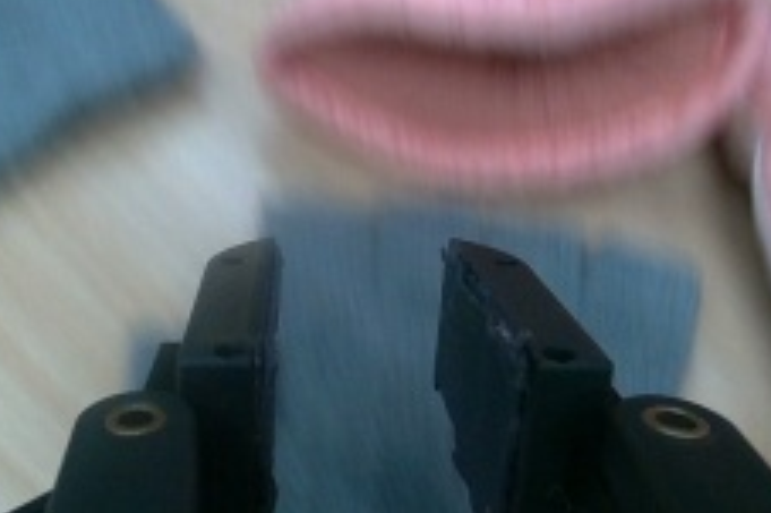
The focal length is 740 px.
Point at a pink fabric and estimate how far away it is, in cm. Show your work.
Location: (514, 39)
Opposite edges: (273, 25), (762, 25)
Size in the image = 762 - 273 = 489 px
Real size ≈ 9.8 cm
Depth = focal length · real size / size in the image = 740 · 9.8 / 489 = 14.8 cm
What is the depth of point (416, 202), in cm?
17.3
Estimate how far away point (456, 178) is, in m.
0.17
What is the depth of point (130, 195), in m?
0.17
